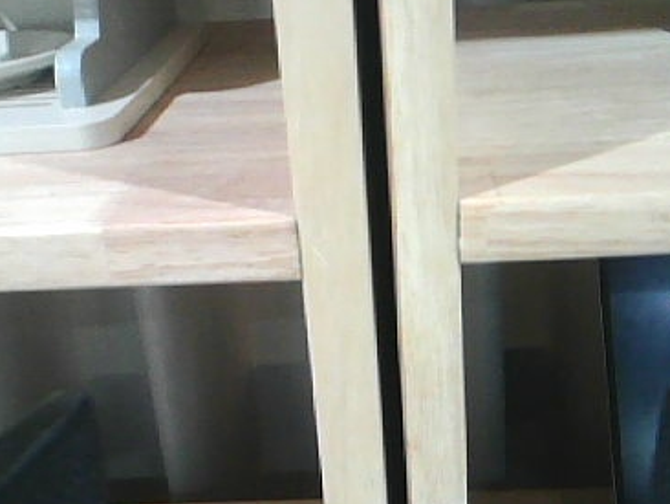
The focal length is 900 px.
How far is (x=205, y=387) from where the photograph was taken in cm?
68.8

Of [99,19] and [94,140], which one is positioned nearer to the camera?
[94,140]

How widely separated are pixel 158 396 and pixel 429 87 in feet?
1.711

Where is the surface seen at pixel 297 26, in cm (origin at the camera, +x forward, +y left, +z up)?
(20.8, 0.9, 5.2)

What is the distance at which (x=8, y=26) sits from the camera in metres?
0.458

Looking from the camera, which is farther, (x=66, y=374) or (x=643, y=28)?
(x=66, y=374)

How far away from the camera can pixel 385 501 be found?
27.2cm

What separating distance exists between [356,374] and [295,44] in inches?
3.81

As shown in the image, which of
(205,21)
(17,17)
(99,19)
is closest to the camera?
(99,19)

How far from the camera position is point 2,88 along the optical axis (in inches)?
15.40

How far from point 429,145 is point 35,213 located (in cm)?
12.6

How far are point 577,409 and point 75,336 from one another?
1.265 feet

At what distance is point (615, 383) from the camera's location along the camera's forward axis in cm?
53.6

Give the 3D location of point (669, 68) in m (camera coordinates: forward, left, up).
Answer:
(0.360, -0.136, 0.075)

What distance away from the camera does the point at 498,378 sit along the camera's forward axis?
67.1 cm

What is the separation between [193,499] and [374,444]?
482mm

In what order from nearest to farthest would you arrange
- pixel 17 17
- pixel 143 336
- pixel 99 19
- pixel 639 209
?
pixel 639 209, pixel 99 19, pixel 17 17, pixel 143 336

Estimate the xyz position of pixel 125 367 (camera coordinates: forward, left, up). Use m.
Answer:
(0.701, 0.161, -0.088)

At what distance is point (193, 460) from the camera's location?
2.322ft

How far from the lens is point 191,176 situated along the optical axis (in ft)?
0.974

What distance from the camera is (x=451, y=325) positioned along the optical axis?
0.824 ft

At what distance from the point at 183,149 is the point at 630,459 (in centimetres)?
35.9
